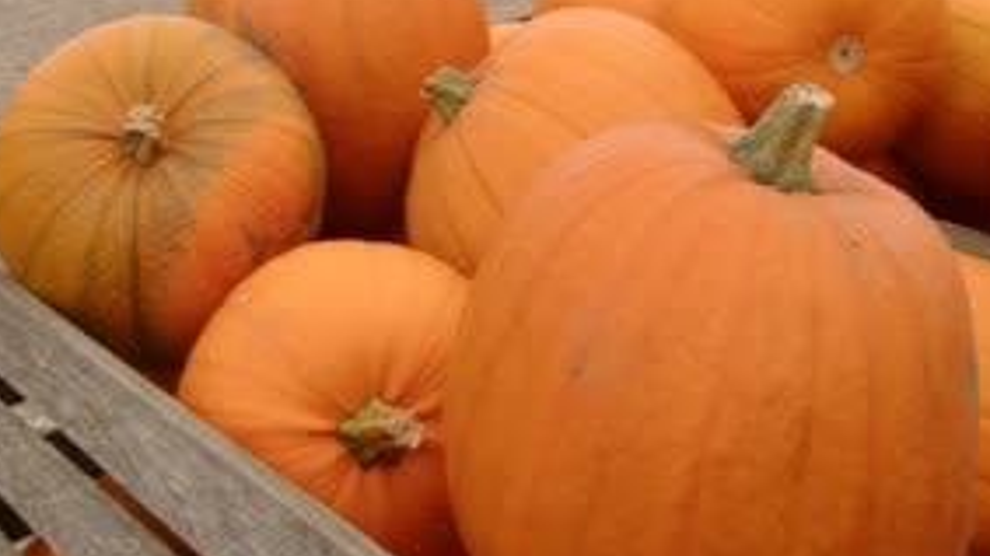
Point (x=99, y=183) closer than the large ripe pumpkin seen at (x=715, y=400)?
No
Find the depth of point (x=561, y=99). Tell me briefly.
176 cm or so.
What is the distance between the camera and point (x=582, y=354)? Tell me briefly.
Depth: 133 cm.
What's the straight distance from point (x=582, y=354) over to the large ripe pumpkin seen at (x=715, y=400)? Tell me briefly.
Roughly 9 cm in a straight line.
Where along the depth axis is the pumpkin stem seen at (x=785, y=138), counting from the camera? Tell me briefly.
Approximately 138 cm.
